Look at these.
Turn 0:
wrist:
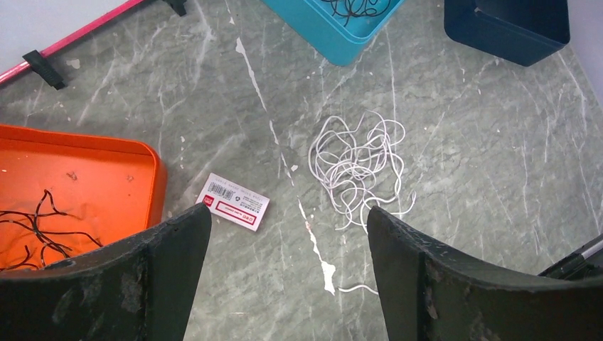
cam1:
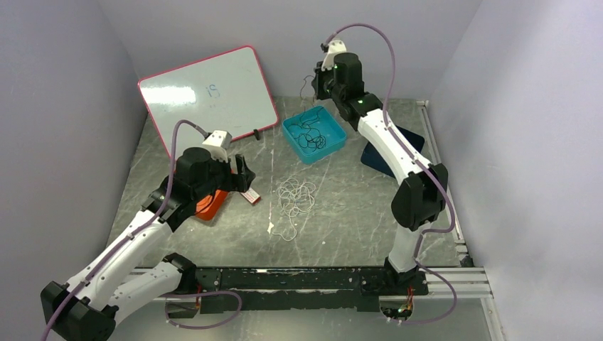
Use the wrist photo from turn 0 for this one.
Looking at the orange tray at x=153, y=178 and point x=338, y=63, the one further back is point x=338, y=63.
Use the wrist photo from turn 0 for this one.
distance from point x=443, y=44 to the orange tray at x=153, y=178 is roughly 0.458 metres
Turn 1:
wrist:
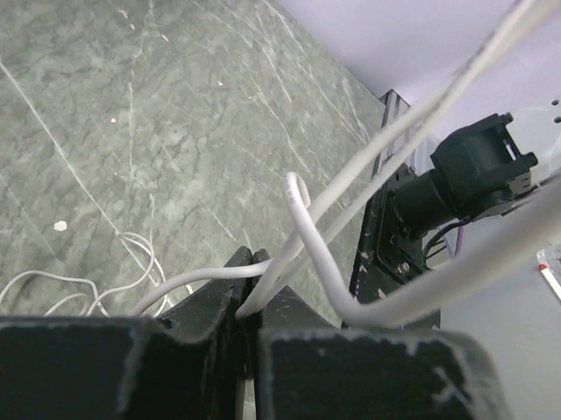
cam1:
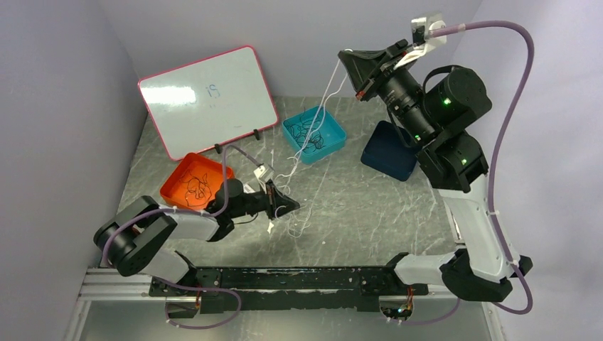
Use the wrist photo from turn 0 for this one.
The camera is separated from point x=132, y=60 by 0.338 metres.
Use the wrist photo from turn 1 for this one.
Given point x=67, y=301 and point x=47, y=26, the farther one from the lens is point x=47, y=26.
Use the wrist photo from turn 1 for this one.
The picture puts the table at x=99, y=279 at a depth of 0.224 metres.
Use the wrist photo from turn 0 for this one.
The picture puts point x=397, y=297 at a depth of 0.102 metres.
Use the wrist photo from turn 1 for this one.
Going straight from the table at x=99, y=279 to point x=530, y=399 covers 0.519 metres.
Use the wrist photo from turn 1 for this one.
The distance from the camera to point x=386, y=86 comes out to 0.667 metres.
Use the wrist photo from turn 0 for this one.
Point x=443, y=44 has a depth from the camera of 0.475 metres.
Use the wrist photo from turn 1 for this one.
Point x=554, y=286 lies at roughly 0.695 metres from the camera.
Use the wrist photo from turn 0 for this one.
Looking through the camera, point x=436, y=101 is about 0.447 metres away.
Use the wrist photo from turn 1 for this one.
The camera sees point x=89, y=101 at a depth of 0.278 metres.
